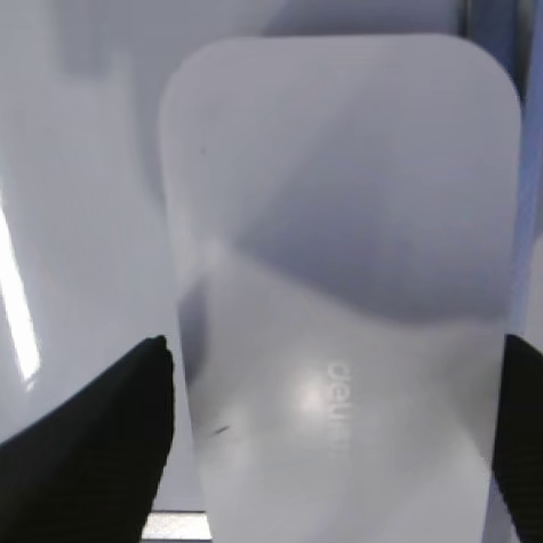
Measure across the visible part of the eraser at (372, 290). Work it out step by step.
True span ~ 6.2 cm
Opposite edges: (180, 290), (509, 290)
Span in the image = 509 - 180 = 329 px
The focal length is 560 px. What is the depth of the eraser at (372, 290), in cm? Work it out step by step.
Distance = focal length * true span / span in the image = 560 * 6.2 / 329 = 10.6 cm
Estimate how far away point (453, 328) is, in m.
0.108
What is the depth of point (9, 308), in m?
0.149
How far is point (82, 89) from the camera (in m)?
0.125
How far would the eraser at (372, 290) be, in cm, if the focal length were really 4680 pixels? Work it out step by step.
Distance = focal length * true span / span in the image = 4680 * 6.2 / 329 = 88.2 cm
